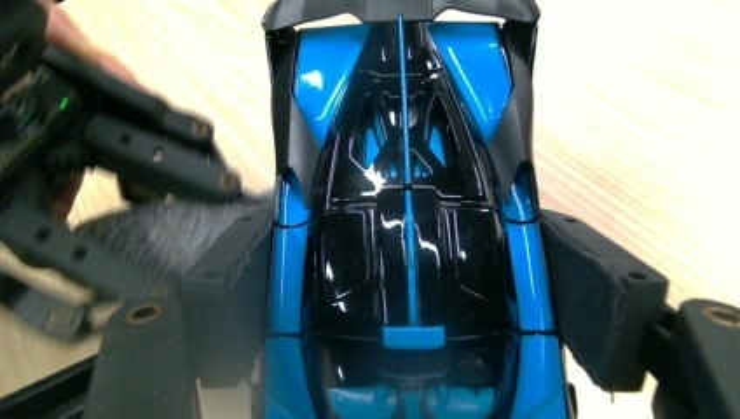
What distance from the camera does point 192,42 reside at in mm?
313

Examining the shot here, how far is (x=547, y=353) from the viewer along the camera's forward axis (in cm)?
7.5

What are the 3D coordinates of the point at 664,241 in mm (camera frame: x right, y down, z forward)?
(144, 16, 184)

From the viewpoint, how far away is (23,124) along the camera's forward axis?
0.10 meters

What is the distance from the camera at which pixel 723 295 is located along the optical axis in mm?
169

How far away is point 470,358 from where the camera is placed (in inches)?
3.03

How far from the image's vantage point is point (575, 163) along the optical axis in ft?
0.69

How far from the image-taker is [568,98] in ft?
0.77

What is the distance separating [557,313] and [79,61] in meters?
0.15

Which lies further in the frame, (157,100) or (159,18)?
(159,18)

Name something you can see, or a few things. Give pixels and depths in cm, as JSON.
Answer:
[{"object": "cloth", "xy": [143, 231], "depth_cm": 11.9}]

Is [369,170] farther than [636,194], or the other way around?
[636,194]

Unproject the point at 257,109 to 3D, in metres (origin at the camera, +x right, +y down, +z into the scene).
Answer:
(-0.078, -0.070, 0.264)

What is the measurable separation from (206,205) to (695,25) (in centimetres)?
32.1

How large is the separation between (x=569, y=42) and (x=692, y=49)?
0.235 feet

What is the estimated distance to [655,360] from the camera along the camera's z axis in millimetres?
63

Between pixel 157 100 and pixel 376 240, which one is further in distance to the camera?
pixel 157 100

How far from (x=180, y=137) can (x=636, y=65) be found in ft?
0.88
